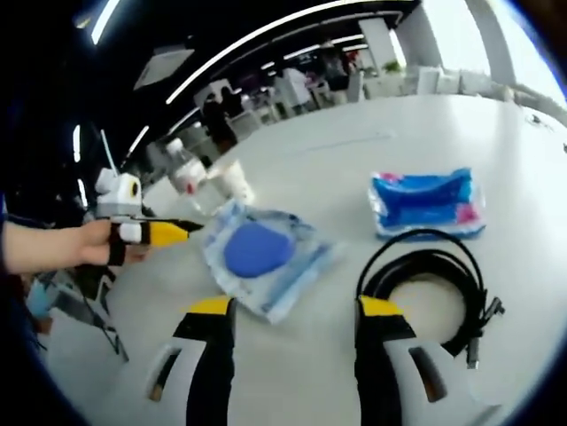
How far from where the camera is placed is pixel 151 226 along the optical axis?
0.549ft

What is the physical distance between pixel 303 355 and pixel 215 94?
373.1 cm

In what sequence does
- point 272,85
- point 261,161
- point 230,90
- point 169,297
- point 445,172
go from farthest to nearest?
1. point 272,85
2. point 230,90
3. point 261,161
4. point 169,297
5. point 445,172

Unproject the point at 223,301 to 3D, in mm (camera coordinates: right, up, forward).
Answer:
(-41, -50, 98)

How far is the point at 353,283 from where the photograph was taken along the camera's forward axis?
15.5 centimetres

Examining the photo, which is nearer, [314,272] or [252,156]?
[314,272]

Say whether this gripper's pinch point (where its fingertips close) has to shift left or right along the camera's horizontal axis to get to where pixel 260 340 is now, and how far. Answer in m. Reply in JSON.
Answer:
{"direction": "left", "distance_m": 0.041}

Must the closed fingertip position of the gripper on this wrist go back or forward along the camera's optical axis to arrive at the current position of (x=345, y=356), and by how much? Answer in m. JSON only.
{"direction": "back", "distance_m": 0.020}

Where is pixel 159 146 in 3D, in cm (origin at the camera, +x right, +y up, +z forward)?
(-345.9, 180.3, 373.2)

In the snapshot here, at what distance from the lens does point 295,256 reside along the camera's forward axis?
19.6 cm

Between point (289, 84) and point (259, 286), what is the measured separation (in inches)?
107.94

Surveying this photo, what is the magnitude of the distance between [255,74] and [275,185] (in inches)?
135.97

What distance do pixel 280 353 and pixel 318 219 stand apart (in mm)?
164

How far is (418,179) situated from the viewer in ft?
0.679

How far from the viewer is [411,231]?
0.518 feet

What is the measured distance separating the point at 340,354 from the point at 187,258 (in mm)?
288

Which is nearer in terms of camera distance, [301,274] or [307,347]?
[307,347]

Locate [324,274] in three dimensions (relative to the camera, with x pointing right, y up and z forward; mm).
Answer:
(32, -57, 175)

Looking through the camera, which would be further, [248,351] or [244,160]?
[244,160]

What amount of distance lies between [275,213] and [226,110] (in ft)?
10.896

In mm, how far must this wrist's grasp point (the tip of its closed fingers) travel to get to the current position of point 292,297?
22

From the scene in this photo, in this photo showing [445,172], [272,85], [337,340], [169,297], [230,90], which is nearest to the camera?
[337,340]

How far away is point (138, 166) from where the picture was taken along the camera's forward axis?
11.210ft

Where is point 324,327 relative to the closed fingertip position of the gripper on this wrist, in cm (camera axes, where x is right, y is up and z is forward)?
(1.6, -3.6, 0.7)

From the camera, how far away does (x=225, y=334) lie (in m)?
0.071

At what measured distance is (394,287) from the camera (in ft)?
0.433

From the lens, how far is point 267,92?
9.605 feet
